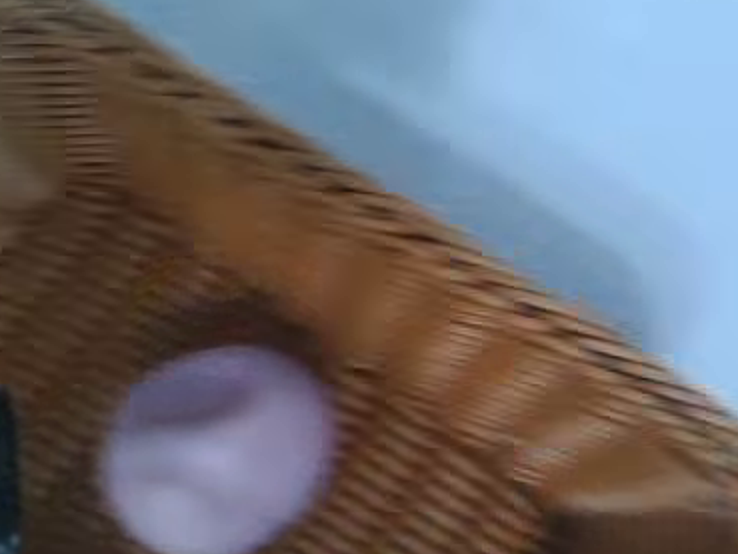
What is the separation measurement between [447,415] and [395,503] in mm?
31

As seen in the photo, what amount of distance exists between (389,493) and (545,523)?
49mm

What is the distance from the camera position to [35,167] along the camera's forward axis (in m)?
0.336

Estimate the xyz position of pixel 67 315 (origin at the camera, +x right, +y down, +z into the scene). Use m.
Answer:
(-0.098, 0.012, 0.337)

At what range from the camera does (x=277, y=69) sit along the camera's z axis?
0.352 metres

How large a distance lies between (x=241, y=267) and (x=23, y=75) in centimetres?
8.8

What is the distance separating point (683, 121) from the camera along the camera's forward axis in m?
0.343

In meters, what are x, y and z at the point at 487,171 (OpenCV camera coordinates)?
(0.040, -0.036, 0.343)

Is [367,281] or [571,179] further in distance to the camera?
[571,179]

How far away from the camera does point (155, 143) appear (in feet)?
0.985

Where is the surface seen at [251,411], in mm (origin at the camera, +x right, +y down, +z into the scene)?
(-32, 37, 287)

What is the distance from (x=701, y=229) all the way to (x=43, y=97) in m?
0.212

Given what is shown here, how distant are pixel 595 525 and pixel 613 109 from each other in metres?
0.136

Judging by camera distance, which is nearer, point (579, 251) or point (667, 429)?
point (667, 429)

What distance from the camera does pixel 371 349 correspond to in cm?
32.1

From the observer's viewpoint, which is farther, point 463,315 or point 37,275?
point 37,275

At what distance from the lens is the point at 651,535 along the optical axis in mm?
288

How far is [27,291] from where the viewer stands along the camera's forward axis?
339 mm

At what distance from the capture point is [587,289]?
0.336 metres

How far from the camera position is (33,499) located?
0.327 metres

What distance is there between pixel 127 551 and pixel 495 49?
7.96 inches
